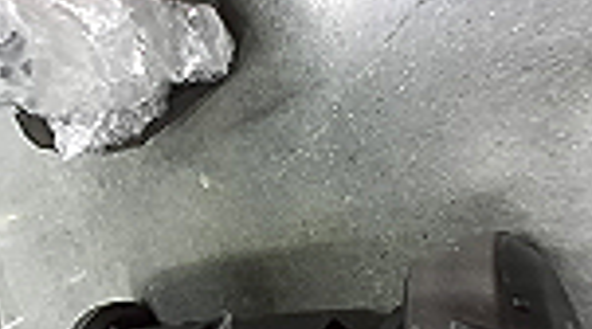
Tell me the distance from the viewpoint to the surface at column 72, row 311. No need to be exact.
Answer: About 84 centimetres from the camera.
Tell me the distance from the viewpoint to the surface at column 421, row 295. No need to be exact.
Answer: About 20 centimetres from the camera.
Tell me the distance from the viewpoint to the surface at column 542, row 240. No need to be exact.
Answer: About 26 centimetres from the camera.
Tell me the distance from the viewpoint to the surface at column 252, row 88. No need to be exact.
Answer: About 38 centimetres from the camera.
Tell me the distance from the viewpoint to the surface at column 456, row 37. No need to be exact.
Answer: About 26 centimetres from the camera.
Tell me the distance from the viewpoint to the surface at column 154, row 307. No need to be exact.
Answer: About 60 centimetres from the camera.
